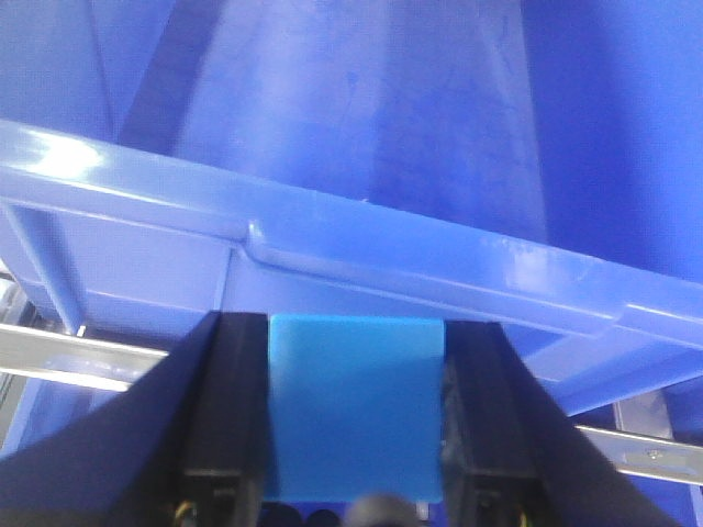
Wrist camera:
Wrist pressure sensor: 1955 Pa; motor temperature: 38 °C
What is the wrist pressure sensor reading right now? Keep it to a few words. 1955 Pa
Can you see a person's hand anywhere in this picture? No, there is no hand in view.
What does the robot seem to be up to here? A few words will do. Moving a block at a bin
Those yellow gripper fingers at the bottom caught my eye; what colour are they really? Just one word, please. Black.
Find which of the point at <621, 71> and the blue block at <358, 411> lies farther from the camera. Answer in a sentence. Comparing how far the point at <621, 71> and the blue block at <358, 411> are from the camera, the farther is the point at <621, 71>.
